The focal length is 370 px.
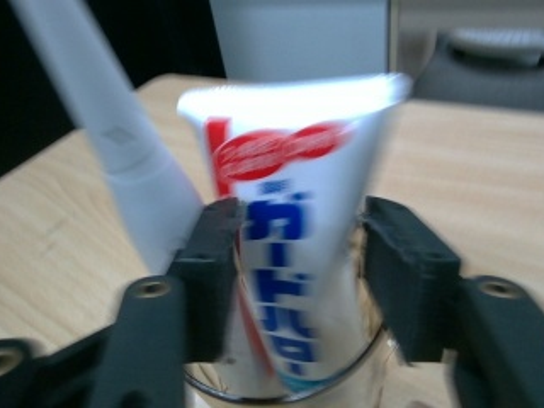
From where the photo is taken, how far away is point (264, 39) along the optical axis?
1487mm

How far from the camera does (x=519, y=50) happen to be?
1.404 m

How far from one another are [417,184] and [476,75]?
147.0 cm

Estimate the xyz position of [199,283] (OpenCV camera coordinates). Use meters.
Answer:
(-0.014, 0.016, 0.073)

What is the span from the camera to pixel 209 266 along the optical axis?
0.072 metres

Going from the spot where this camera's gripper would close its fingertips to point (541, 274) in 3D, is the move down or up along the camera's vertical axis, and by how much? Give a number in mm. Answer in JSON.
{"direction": "down", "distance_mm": 31}

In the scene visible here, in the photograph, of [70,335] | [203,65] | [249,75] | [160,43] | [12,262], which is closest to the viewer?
[70,335]

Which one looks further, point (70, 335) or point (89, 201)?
point (89, 201)

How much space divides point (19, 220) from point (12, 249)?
4.3 centimetres

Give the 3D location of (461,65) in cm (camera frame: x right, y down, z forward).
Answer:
(79.9, -58.4, 155.4)

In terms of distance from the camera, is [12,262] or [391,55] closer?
[12,262]

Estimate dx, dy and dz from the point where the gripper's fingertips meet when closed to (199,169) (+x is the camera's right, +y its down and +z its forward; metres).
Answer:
(-0.077, -0.042, 0.240)

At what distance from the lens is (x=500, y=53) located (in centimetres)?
145.1

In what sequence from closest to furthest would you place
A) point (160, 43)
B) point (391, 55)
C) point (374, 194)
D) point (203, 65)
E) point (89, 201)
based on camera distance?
point (374, 194) → point (89, 201) → point (391, 55) → point (160, 43) → point (203, 65)

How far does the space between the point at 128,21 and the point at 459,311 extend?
1488 mm

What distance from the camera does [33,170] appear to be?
1.365ft

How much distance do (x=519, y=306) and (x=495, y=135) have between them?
0.292 meters

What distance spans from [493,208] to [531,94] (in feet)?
4.478

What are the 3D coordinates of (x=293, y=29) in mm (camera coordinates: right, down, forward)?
(80, -658, 1391)

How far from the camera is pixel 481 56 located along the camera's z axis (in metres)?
1.571

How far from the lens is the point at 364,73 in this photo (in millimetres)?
1356

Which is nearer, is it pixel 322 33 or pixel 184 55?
pixel 322 33

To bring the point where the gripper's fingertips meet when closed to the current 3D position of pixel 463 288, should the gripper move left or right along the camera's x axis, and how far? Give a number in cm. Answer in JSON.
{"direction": "right", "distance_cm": 2.8}

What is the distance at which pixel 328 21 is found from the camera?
1.300m

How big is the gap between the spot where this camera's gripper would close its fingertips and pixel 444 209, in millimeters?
183

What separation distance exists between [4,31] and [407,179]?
3.801ft

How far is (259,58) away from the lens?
5.105 feet
